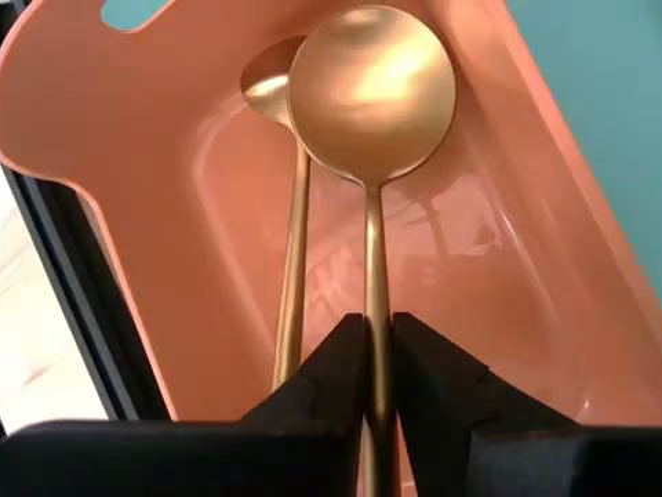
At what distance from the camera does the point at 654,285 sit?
0.151 m

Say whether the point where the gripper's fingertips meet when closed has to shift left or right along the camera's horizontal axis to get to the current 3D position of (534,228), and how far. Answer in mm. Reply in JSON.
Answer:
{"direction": "right", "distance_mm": 62}

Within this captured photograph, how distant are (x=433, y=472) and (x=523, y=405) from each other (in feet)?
0.068

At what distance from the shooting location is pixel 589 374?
6.05 inches

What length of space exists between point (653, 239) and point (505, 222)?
0.048m

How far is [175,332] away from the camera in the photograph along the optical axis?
0.570 ft

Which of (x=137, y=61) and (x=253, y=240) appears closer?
(x=137, y=61)

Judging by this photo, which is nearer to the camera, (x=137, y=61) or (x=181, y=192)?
(x=137, y=61)

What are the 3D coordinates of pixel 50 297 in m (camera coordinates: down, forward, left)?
(0.030, 0.268, 0.169)

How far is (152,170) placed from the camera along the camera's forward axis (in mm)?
196

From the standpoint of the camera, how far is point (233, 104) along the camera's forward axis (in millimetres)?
203

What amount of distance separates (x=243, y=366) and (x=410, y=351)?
0.127m

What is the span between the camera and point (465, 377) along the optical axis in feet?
0.234

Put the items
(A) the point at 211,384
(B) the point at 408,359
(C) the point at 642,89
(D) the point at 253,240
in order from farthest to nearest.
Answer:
(D) the point at 253,240, (A) the point at 211,384, (C) the point at 642,89, (B) the point at 408,359

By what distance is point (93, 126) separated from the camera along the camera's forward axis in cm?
16.7

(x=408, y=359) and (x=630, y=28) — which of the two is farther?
(x=630, y=28)

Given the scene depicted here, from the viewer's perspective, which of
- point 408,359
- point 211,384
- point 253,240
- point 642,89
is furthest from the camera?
point 253,240

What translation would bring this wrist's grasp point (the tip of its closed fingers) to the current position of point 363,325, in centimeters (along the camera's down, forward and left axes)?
(-0.4, -1.3, 0.4)

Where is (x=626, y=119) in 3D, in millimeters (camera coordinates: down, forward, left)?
(-44, 152, -102)

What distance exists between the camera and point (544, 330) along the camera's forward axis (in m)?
0.162

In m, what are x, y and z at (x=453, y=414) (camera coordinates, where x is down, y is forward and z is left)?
(0.024, 0.064, -0.018)

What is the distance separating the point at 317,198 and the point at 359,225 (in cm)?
2.2

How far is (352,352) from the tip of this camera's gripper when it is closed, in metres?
0.029

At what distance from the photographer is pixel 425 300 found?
0.178 m

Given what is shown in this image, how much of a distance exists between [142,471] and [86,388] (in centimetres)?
26.2

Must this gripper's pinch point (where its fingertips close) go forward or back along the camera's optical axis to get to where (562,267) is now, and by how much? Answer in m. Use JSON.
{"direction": "forward", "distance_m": 0.043}

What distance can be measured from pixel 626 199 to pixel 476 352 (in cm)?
7.6
